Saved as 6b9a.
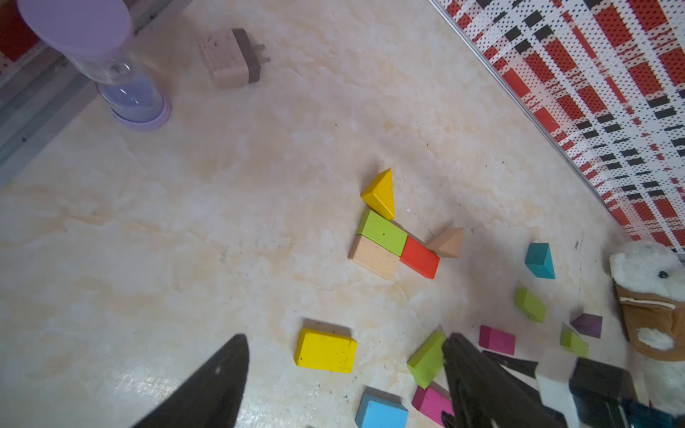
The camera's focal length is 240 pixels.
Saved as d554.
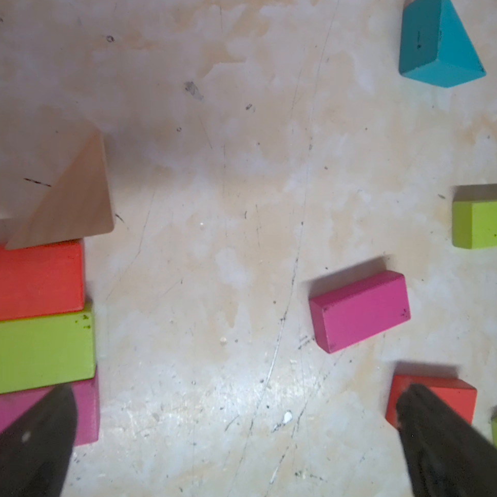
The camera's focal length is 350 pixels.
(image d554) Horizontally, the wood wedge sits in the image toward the left.
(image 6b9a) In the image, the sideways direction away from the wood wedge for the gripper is left.
